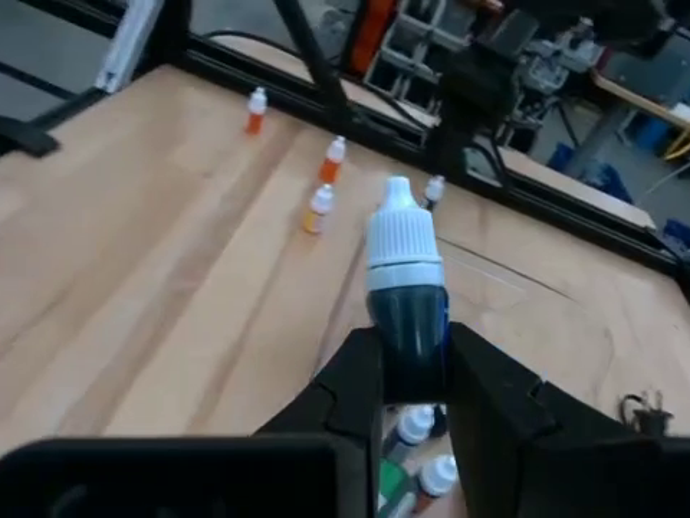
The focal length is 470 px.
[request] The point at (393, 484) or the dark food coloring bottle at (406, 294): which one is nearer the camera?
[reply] the dark food coloring bottle at (406, 294)
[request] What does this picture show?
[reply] It shows a black gripper holding a dark, white-capped bottle over a wooden table with several other small bottles on it.
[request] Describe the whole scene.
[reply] A black gripper holds a small dark bottle with a white cap above a light wooden table. More small white-capped bottles stand toward the back of the table, some with orange contents, and others sit just below the gripper. Black metal bars run along the table's edges, with equipment and cables beyond them.
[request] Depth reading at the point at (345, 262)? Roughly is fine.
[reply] ~404 millimetres
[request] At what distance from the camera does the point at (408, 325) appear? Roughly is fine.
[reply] ~95 millimetres
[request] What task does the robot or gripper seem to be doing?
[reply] Picking up a small dropper bottle
